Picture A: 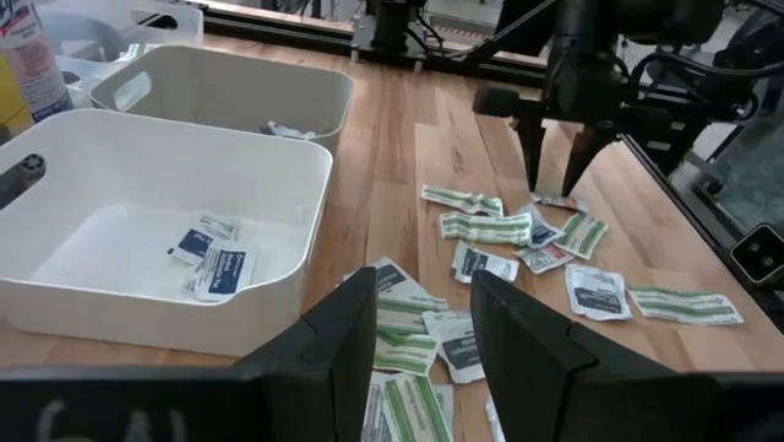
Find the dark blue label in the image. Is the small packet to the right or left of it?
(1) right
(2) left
1

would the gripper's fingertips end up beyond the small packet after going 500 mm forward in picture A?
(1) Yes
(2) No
1

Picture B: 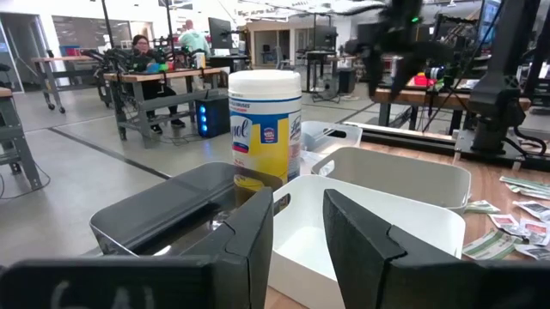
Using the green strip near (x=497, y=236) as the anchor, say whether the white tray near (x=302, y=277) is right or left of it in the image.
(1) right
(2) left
2

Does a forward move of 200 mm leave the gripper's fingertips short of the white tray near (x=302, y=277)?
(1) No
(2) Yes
1

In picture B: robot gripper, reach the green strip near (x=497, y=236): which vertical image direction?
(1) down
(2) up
1

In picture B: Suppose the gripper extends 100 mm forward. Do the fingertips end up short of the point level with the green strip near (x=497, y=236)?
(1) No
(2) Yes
2

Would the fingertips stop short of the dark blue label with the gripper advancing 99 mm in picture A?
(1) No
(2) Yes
2

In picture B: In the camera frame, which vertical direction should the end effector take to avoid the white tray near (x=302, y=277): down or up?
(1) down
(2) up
2

